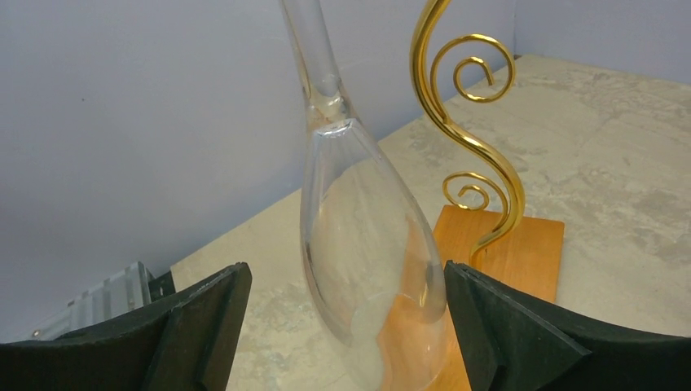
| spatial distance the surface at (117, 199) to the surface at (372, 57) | 40 centimetres |
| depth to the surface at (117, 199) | 44 centimetres |
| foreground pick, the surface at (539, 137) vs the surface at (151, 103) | the surface at (151, 103) |
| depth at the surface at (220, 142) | 47 centimetres |
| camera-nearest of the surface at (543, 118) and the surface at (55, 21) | the surface at (55, 21) |
